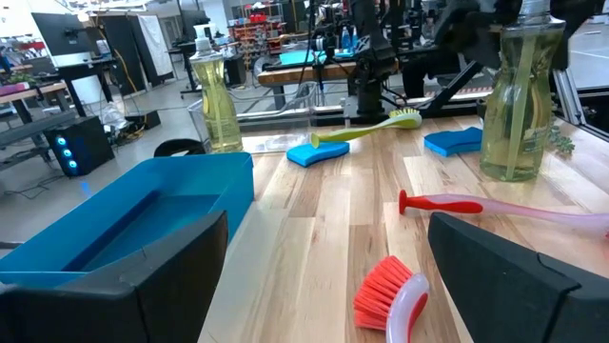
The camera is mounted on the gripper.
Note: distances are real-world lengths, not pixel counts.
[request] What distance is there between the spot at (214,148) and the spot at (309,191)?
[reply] About 282 mm apart.
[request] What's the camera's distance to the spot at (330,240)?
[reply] 355 mm.
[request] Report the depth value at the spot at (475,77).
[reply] The camera is 760 mm from the spot at (475,77).
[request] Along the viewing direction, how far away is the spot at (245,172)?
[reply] Its depth is about 445 mm.
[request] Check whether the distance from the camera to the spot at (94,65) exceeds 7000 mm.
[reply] no
